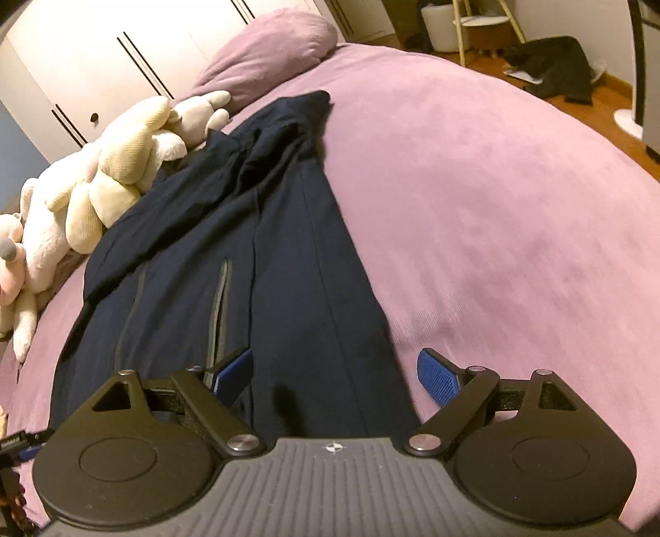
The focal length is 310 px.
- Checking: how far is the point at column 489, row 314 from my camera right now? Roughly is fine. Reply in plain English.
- The point at column 489, row 314 has a depth from the camera of 145 mm.
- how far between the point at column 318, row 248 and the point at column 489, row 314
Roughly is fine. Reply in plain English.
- From the point at column 318, row 248 to the point at column 489, row 314 it is 126 mm.
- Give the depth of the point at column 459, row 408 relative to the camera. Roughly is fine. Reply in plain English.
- In this image, the depth of the point at column 459, row 408 is roughly 68 mm.
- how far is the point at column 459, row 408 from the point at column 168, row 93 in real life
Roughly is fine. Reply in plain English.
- A straight line from the point at column 168, row 93 to the point at column 459, row 408 would be 2470 mm long.
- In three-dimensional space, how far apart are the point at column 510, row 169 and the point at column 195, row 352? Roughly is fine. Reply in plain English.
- Between the point at column 510, row 169 and the point at column 195, row 352, the distance is 284 mm.
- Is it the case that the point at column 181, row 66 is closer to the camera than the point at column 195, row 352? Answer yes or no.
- No.
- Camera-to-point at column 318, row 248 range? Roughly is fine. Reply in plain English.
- From the lens, the point at column 318, row 248 is about 220 mm away.
